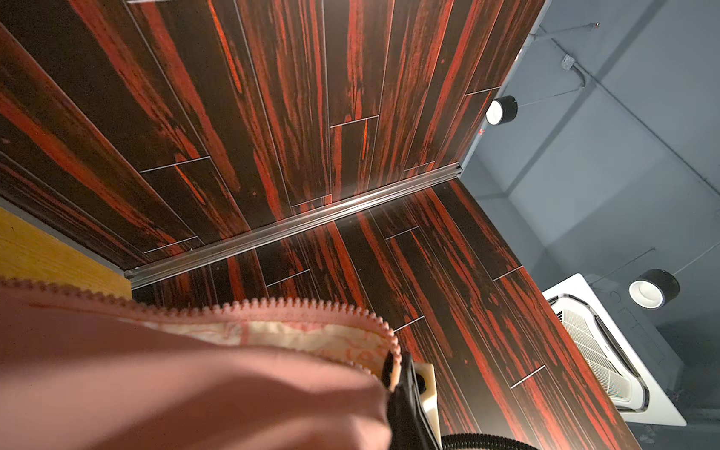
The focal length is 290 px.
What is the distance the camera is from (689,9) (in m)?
1.615

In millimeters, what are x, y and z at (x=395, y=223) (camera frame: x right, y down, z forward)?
(111, -1, 842)

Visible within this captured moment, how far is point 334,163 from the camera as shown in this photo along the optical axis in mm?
691

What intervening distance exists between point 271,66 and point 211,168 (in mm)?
218

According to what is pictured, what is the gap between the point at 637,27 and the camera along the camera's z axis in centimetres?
185.0

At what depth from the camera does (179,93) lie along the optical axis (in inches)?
17.24

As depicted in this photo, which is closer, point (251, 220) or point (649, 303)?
point (251, 220)

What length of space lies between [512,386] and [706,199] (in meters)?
2.216

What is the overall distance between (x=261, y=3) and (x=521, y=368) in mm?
831

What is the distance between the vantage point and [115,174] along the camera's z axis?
50.2 cm

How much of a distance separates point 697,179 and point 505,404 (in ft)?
7.424

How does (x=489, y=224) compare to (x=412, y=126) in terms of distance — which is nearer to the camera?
(x=412, y=126)

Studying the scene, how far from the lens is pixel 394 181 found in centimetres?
86.8

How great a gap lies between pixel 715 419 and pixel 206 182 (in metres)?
2.737

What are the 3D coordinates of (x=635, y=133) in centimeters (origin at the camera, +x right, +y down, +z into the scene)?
(202.2, -63.2, 198.0)

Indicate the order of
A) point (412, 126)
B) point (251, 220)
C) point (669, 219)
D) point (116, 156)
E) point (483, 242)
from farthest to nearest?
point (669, 219) → point (483, 242) → point (251, 220) → point (412, 126) → point (116, 156)

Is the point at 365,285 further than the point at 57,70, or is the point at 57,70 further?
the point at 365,285

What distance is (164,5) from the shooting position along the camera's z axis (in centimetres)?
35.9

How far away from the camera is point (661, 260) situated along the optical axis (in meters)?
1.967

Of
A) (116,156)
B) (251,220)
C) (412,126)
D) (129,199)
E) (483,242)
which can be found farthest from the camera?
(483,242)

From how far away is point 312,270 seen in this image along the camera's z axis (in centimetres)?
75.9

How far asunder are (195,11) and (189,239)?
0.470m

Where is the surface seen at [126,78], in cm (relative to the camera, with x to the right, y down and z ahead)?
(-29.5, -17.3, 40.2)
